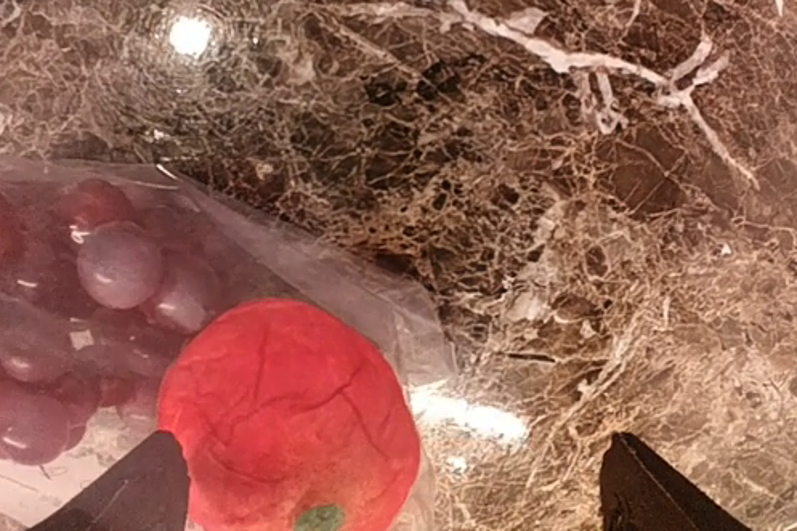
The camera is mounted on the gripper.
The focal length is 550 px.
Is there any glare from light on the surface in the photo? Yes, bright light is reflecting off the surface.
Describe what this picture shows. A wrinkled, round red object with a green spot sits by a clear plastic bag of reddish-purple grapes on a shiny brown veined surface, with two dark gripper fingertips at the bottom.
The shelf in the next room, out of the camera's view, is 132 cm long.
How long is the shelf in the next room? The shelf in the next room is 132 cm long.
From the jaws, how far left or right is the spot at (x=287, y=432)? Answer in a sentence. The TCP must translate sideways to align with the spot at (x=287, y=432), by 25 mm left.
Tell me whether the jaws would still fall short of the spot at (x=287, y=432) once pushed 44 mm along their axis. no
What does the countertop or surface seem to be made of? Polished brown marble or similar stone
